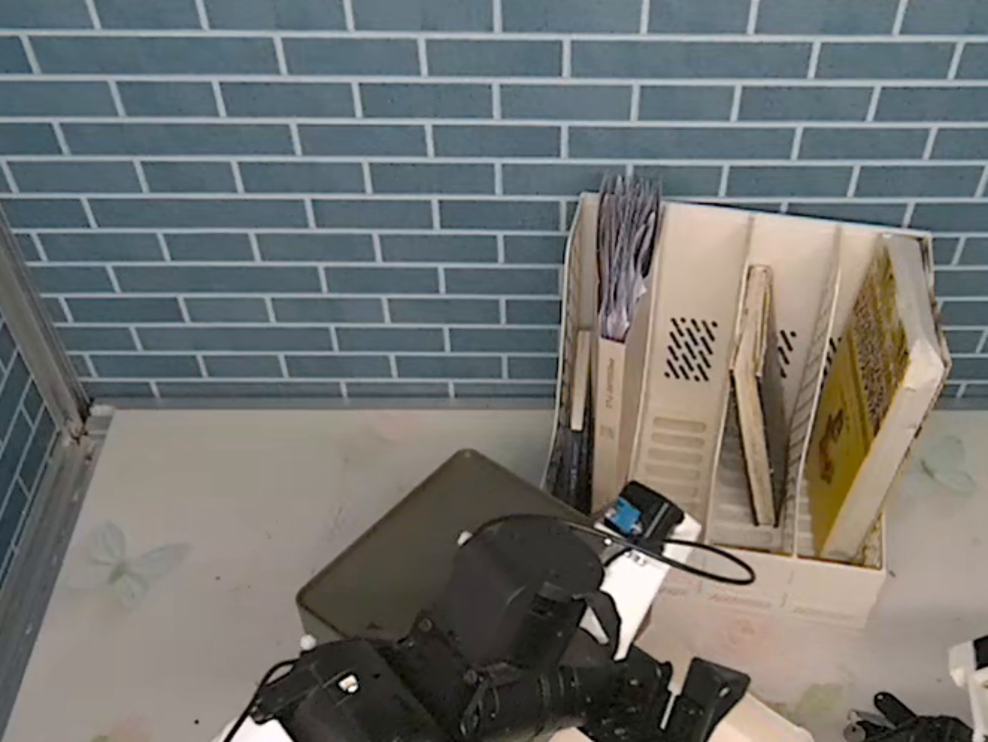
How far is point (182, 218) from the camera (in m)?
1.084
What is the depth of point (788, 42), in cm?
94.8
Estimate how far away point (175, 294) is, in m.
1.163
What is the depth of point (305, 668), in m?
0.512
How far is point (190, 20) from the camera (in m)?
0.929
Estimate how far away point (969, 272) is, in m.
1.131
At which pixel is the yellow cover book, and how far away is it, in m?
(894, 368), 0.916 m
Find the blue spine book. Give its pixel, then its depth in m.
(623, 279), 0.901 m
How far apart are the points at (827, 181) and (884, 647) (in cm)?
44.5
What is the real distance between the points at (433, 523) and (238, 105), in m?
0.437
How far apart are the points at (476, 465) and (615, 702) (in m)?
0.329
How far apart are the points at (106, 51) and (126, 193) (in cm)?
14.4
